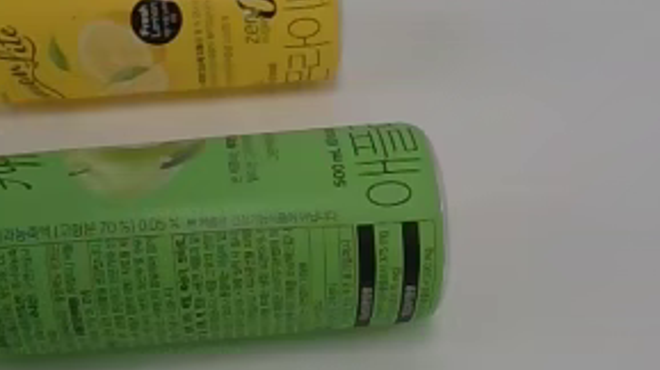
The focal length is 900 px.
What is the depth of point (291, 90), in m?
0.410
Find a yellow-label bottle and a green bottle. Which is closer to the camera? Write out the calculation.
Yellow-label bottle: at (247, 12), depth ≈ 37.1 cm
Green bottle: at (149, 245), depth ≈ 25.3 cm
Depths: 25.3 < 37.1
Closer to the camera: green bottle
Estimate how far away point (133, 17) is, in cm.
37.1
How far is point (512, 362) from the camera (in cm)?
28.2
